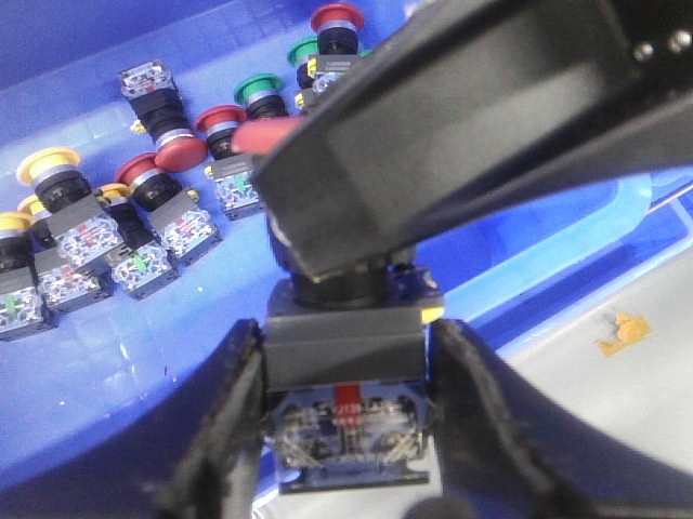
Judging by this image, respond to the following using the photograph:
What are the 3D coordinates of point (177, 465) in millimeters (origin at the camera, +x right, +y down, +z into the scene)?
(-20, 27, 63)

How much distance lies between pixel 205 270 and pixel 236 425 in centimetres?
30.7

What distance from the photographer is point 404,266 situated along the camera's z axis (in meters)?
0.13

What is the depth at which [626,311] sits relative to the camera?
1223 millimetres

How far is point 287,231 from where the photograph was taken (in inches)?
3.40

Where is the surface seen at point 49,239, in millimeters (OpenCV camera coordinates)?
(-197, 3, 355)

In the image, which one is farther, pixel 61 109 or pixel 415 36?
pixel 61 109

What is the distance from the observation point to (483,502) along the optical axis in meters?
0.08

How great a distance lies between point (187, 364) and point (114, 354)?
4.9 centimetres

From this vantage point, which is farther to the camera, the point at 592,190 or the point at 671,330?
the point at 671,330

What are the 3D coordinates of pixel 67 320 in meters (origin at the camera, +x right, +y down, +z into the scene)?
(-0.189, 0.058, 0.363)

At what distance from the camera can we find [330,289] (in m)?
0.11

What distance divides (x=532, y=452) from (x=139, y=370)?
340mm

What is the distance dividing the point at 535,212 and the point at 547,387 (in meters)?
0.97

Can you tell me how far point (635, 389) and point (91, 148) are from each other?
1190 mm

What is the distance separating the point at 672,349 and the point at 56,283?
50.01 inches

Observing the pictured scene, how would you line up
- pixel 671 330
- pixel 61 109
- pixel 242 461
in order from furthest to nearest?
pixel 671 330 → pixel 61 109 → pixel 242 461

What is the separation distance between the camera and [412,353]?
102 mm

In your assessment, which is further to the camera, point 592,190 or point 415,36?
point 592,190

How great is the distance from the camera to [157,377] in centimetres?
35.7

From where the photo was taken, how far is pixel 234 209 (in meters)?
0.37

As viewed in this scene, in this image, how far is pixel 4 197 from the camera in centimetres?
38.6

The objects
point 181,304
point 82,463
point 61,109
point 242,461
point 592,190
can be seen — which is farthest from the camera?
point 61,109
